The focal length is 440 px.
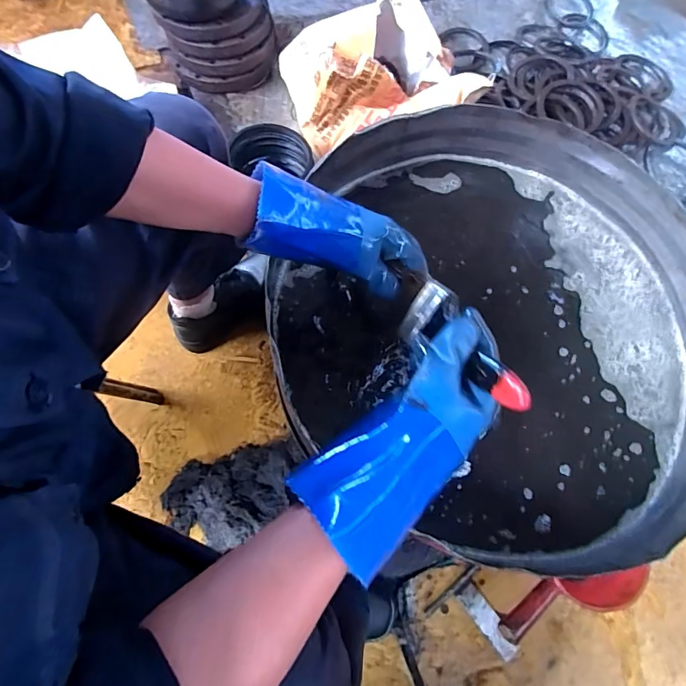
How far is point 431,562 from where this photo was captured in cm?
73.6

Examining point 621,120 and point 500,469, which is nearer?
point 500,469

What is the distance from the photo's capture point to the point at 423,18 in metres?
0.802

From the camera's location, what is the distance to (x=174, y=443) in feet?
2.535

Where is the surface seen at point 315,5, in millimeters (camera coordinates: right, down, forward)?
(-69, -863, 1054)

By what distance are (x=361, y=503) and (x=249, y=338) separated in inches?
22.40

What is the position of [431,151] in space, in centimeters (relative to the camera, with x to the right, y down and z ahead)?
(12.9, -28.1, 61.4)

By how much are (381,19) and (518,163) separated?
17.79 inches

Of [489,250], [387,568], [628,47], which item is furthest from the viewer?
[628,47]

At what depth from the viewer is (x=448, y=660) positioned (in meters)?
0.699

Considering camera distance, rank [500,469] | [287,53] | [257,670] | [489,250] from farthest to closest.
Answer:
[287,53] > [489,250] > [500,469] > [257,670]

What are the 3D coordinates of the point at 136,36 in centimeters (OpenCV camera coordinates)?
(-48.8, -72.7, 99.1)

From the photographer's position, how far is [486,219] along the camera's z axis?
1.975ft

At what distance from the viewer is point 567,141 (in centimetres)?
55.9

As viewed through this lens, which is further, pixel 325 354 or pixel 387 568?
pixel 387 568

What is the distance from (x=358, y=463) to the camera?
0.324 meters

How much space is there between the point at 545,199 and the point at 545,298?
0.160 meters

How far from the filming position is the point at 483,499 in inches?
19.76

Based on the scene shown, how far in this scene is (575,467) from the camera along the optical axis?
51.3cm

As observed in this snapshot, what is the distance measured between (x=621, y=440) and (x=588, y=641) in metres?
0.410

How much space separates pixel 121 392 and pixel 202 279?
0.205m

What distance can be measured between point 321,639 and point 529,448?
1.029 ft

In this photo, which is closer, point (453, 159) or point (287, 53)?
point (453, 159)
